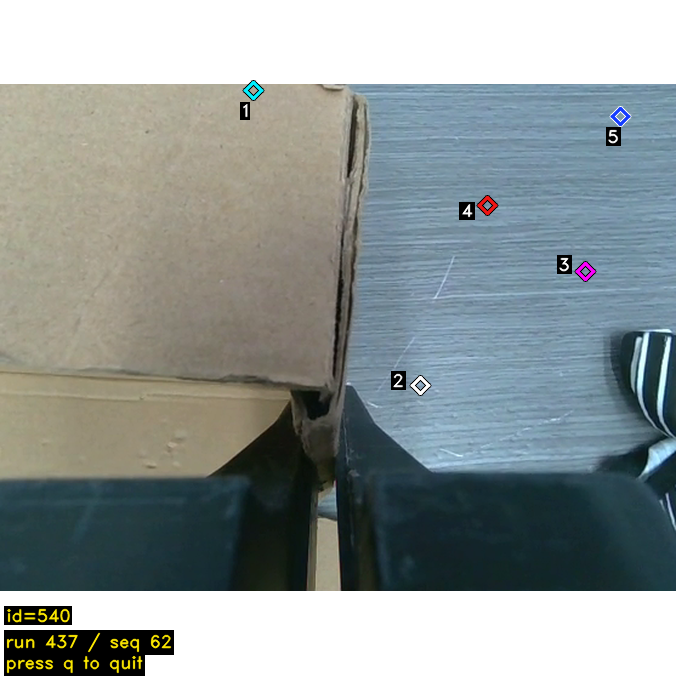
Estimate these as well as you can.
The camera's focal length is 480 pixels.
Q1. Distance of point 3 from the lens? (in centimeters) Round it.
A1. 28 centimeters, roughly.

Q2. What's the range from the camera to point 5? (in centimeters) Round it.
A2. Maybe 30 centimeters.

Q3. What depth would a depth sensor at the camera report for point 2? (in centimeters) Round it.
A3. Roughly 26 centimeters.

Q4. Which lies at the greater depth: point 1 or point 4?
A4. My answer is point 4.

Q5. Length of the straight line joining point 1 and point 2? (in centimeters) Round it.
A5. The distance is about 20 centimeters.

